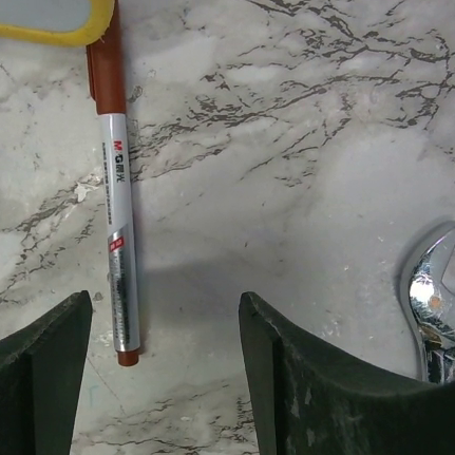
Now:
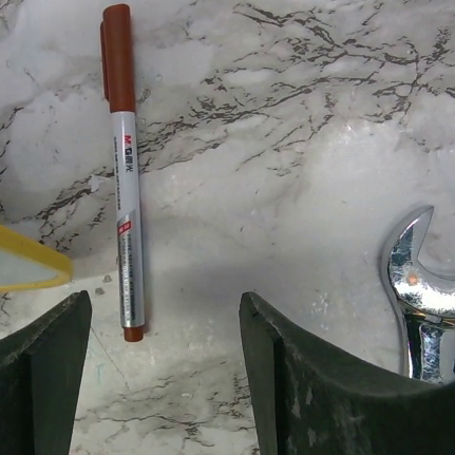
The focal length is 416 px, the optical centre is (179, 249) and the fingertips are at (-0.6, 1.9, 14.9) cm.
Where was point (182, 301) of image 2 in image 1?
[181, 321]
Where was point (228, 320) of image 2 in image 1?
[231, 341]
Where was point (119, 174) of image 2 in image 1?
[109, 183]
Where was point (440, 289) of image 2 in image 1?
out of view
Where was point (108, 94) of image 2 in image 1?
[94, 92]
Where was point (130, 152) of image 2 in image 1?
[121, 160]
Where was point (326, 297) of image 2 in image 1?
[339, 318]
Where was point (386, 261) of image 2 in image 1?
[406, 281]
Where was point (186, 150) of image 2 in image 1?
[184, 156]
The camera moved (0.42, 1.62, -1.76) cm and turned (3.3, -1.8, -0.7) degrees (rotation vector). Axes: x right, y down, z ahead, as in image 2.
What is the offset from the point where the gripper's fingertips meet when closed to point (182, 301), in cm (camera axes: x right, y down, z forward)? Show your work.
Same point in image 1: (181, 321)
Lens distortion: small
Without the rotation = (181, 321) rotated by (-3.3, 1.8, 0.7) degrees = (193, 346)
Disparity in y = 346 - 301 = 45 px
Pixels from centre = 346 - 249 = 97 px
Depth = (focal length * move down - pixels from centre * move ahead) / disparity = (416 * 1.62 - 97 * (-1.76)) / 45 = (673.92 - (-170.72)) / 45 = 844.64 / 45 = 18.8 cm
Right of the camera = (x - centre x) * depth / focal length = (182 - 179) * 18.8 / 416 = 0.1 cm
Down from the camera = (y - centre y) * depth / focal length = (301 - 249) * 18.8 / 416 = 2.4 cm
From the fingertips = (right, down, depth) - fingertips = (0.1, 2.4, 18.8) - (-0.6, 1.9, 14.9) = (0.7, 0.5, 3.9) cm
Between the fingers? no
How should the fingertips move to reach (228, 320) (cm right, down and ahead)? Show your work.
Same point in image 1: (231, 341)
Lens distortion: small
Without the rotation = (231, 341) rotated by (-3.3, 1.8, 0.7) degrees = (244, 368)
Disparity in y = 368 - 320 = 48 px
Pixels from centre = 368 - 249 = 119 px
Depth = (focal length * move down - pixels from centre * move ahead) / disparity = (416 * 1.62 - 119 * (-1.76)) / 48 = (673.92 - (-209.44)) / 48 = 883.36 / 48 = 18.4 cm
Right of the camera = (x - centre x) * depth / focal length = (228 - 179) * 18.4 / 416 = 2.2 cm
Down from the camera = (y - centre y) * depth / focal length = (320 - 249) * 18.4 / 416 = 3.1 cm
From the fingertips = (right, down, depth) - fingertips = (2.2, 3.1, 18.4) - (-0.6, 1.9, 14.9) = (2.8, 1.2, 3.5) cm
Between the fingers? no
